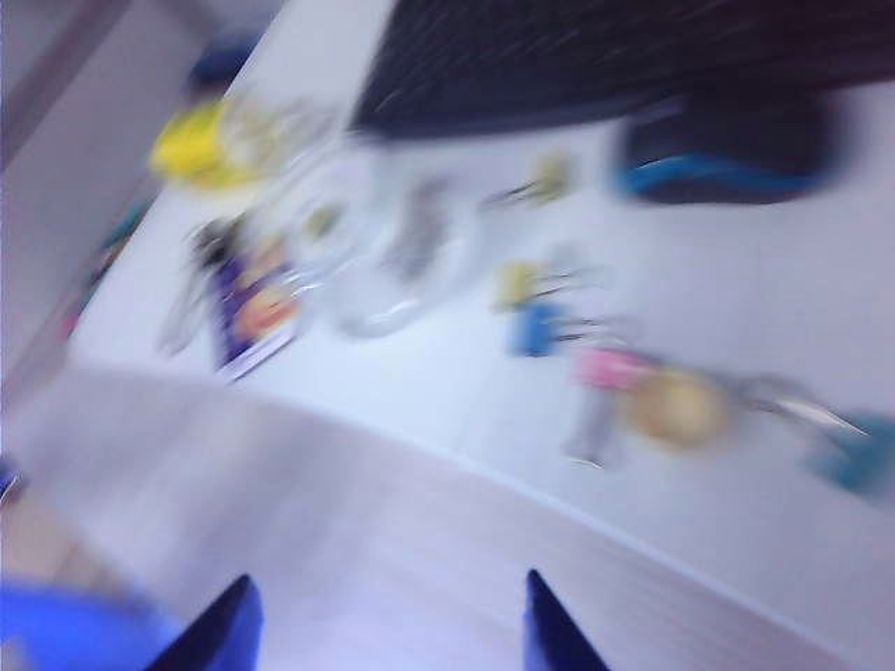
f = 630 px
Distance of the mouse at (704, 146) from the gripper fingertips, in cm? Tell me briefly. About 22.7 centimeters straight-line.
